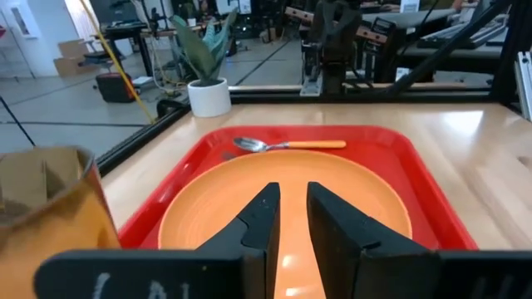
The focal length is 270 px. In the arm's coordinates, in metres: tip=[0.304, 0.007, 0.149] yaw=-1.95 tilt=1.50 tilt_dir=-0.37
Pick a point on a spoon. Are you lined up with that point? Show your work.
Spoon: at (250, 144)
Spot straight below the gripper: below the picture
Error right in the picture ≈ -0.052 m
Error up in the picture ≈ 0.344 m
Picture right, in the arm's axes = (cos(yaw), sin(yaw)) = (cos(-1.95), sin(-1.95)) = (-0.370, -0.929)
Picture up, in the arm's axes = (-sin(yaw), cos(yaw)) = (0.929, -0.370)
Move = error right × picture right + error up × picture up = -0.052 × (-0.370, -0.929) + 0.344 × (0.929, -0.370) = (0.339, -0.079) m
New position = tip + move = (0.304, 0.007) + (0.339, -0.079) = (0.643, -0.072) m
Distance to move = √(0.339² + (-0.079)²) = 0.348 m
Lined up (within 0.02 m)? 0.348 ≥ 0.02, so no
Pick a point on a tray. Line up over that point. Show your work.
Tray: at (379, 149)
Spot straight below the gripper: below the picture
Error right in the picture ≈ 0.163 m
Error up in the picture ≈ 0.319 m
Picture right, in the arm's axes = (cos(yaw), sin(yaw)) = (cos(-1.95), sin(-1.95)) = (-0.370, -0.929)
Picture up, in the arm's axes = (-sin(yaw), cos(yaw)) = (0.929, -0.370)
Move = error right × picture right + error up × picture up = 0.163 × (-0.370, -0.929) + 0.319 × (0.929, -0.370) = (0.236, -0.269) m
New position = tip + move = (0.304, 0.007) + (0.236, -0.269) = (0.540, -0.262) m
Distance to move = √(0.236² + (-0.269)²) = 0.358 m
Already lined up (within 0.02 m)? 0.358 ≥ 0.02, so no
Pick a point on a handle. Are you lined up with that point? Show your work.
Handle: at (324, 144)
Spot straight below the gripper: below the picture
Error right in the picture ≈ 0.076 m
Error up in the picture ≈ 0.338 m
Picture right, in the arm's axes = (cos(yaw), sin(yaw)) = (cos(-1.95), sin(-1.95)) = (-0.370, -0.929)
Picture up, in the arm's axes = (-sin(yaw), cos(yaw)) = (0.929, -0.370)
Move = error right × picture right + error up × picture up = 0.076 × (-0.370, -0.929) + 0.338 × (0.929, -0.370) = (0.286, -0.196) m
New position = tip + move = (0.304, 0.007) + (0.286, -0.196) = (0.590, -0.189) m
Distance to move = √(0.286² + (-0.196)²) = 0.347 m
Lined up (within 0.02 m)? 0.347 ≥ 0.02, so no
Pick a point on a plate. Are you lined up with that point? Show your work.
Plate: at (213, 198)
Spot straight below the gripper: below the picture
Error right in the picture ≈ -0.089 m
Error up in the picture ≈ 0.189 m
Picture right, in the arm's axes = (cos(yaw), sin(yaw)) = (cos(-1.95), sin(-1.95)) = (-0.370, -0.929)
Picture up, in the arm's axes = (-sin(yaw), cos(yaw)) = (0.929, -0.370)
Move = error right × picture right + error up × picture up = -0.089 × (-0.370, -0.929) + 0.189 × (0.929, -0.370) = (0.209, 0.013) m
New position = tip + move = (0.304, 0.007) + (0.209, 0.013) = (0.513, 0.020) m
Distance to move = √(0.209² + 0.013²) = 0.209 m
Lined up (within 0.02 m)? 0.209 ≥ 0.02, so no
